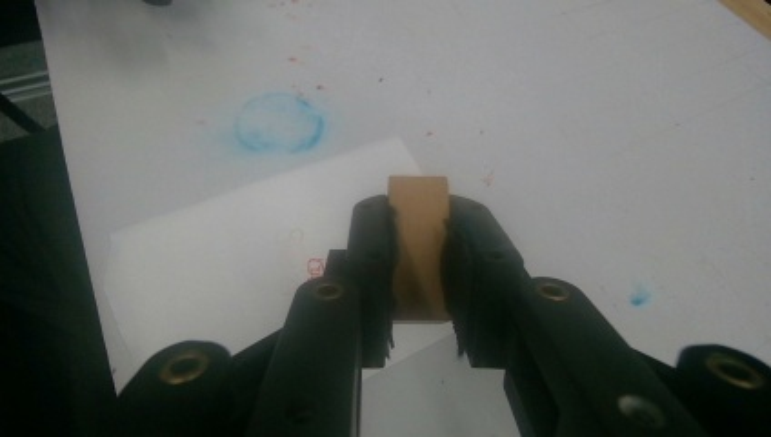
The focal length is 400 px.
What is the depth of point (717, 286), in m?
0.203
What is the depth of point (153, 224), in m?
0.185
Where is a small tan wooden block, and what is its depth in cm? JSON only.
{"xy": [419, 195], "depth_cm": 11.0}
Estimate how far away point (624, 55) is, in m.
0.287
